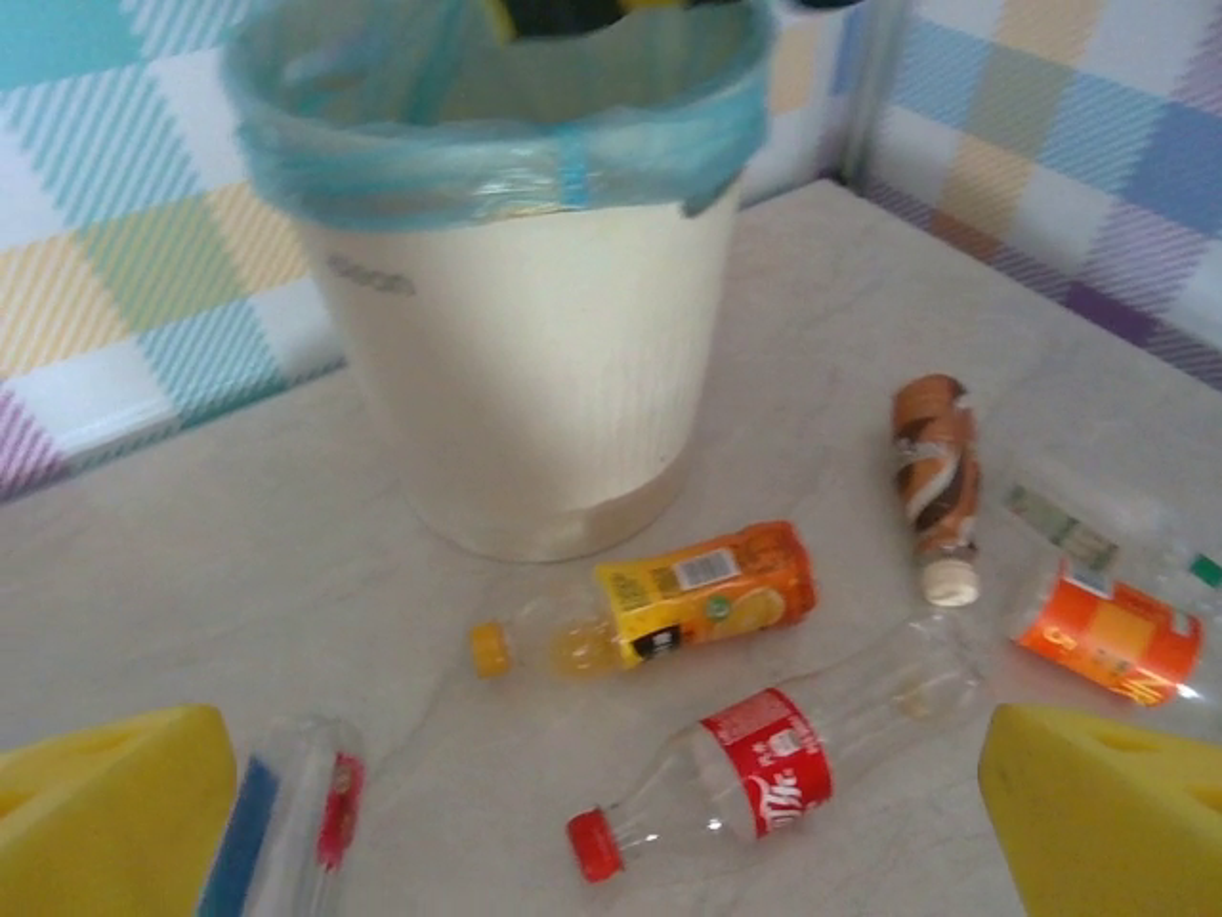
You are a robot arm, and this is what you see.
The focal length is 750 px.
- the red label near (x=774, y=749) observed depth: 360 millimeters.
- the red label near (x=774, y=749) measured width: 43 millimeters.
